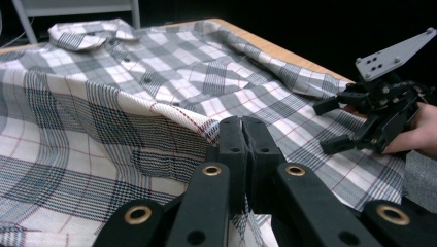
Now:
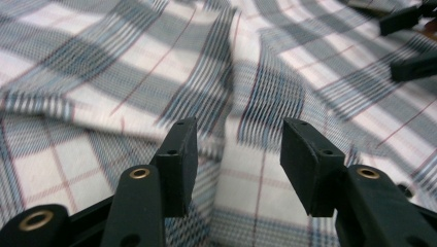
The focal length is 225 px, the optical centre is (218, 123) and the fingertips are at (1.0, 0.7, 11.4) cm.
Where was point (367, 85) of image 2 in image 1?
[306, 160]
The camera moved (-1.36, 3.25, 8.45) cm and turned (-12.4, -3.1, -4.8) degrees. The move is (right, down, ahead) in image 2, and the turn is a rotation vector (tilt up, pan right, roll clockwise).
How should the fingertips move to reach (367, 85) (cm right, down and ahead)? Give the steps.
Match in image 1: (306, 160)
Lens distortion: small
With the camera's turn undone = (306, 160) rotated by (12.4, 3.1, 4.8) degrees = (317, 119)
Disparity in x = 317 - 367 = -50 px
Pixels from centre = 317 - 218 = 99 px
Depth = (focal length × move right - pixels from centre × move ahead) / disparity = (225 × (-1.36) - 99 × 8.45) / (-50) = (-306 - 836.55) / (-50) = -1142.55 / (-50) = 22.9 cm
Right of the camera ≈ 15.4 cm
Down from the camera ≈ -3.9 cm
Offset = (right, down, depth) - fingertips = (15.4, -3.9, 22.9) - (1.0, 0.7, 11.4) = (14.4, -4.6, 11.5) cm
Would closing now pinch that exact spot? no
